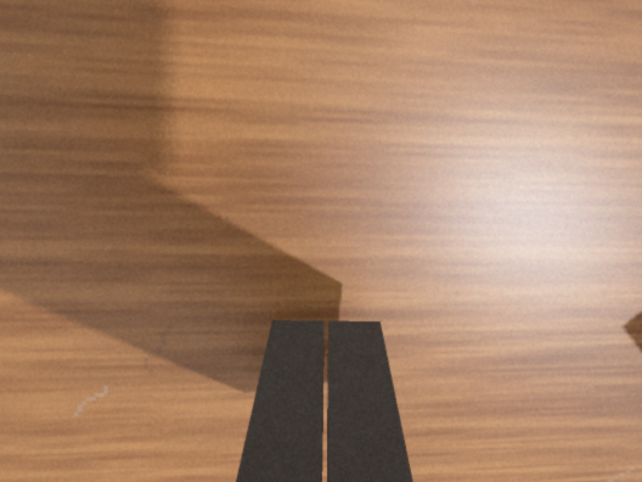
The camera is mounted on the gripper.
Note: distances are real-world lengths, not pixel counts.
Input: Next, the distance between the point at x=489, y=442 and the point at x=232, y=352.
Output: approx. 2 inches
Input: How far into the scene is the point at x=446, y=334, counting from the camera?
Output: approx. 5 inches
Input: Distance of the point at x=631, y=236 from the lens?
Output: approx. 5 inches
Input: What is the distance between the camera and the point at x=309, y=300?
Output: approx. 4 inches
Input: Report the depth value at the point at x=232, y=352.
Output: approx. 4 inches
